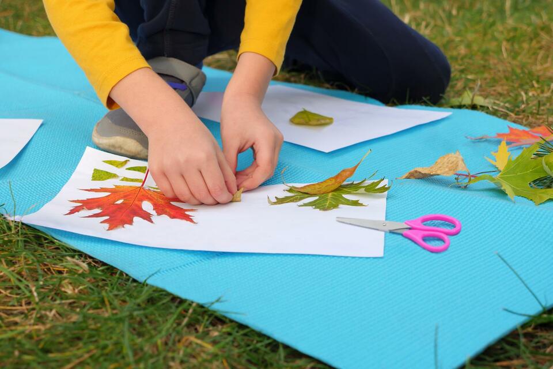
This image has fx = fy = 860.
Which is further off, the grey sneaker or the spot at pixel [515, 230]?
the grey sneaker
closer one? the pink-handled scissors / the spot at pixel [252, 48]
the pink-handled scissors
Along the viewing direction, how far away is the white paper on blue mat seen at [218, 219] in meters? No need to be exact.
around 0.72 metres
